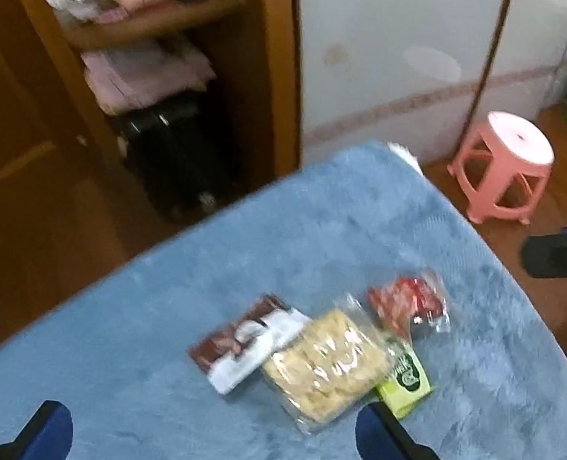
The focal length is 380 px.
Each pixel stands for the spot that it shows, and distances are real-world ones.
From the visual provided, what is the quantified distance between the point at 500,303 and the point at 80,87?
3.980 ft

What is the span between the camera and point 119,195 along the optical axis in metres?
1.206

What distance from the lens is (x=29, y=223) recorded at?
1148mm

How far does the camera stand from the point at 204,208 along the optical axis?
3.827 ft

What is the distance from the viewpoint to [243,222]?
330mm

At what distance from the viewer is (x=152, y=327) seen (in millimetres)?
273

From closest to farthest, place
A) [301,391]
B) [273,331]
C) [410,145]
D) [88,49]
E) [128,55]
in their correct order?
[301,391]
[273,331]
[88,49]
[128,55]
[410,145]

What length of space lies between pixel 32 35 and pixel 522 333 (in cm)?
125.2

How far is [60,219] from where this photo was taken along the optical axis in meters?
1.156

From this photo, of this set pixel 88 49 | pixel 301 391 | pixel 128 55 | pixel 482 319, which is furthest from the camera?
pixel 128 55

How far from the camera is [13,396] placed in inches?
9.18

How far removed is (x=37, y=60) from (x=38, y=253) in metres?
0.655

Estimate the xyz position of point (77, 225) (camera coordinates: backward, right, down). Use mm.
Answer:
(-1140, -687, -36)

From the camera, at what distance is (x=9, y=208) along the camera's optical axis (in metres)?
1.145

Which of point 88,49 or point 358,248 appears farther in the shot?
point 88,49

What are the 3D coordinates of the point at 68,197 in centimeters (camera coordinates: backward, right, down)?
(-120.9, -76.4, -14.6)

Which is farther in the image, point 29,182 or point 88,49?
point 29,182

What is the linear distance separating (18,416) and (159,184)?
2.736ft

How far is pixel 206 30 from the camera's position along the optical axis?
775 millimetres

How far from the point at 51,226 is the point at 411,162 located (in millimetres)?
1200

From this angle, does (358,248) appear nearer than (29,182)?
Yes

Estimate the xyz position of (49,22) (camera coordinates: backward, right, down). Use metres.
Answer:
(-0.807, -0.606, -0.640)

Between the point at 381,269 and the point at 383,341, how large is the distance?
0.076 metres
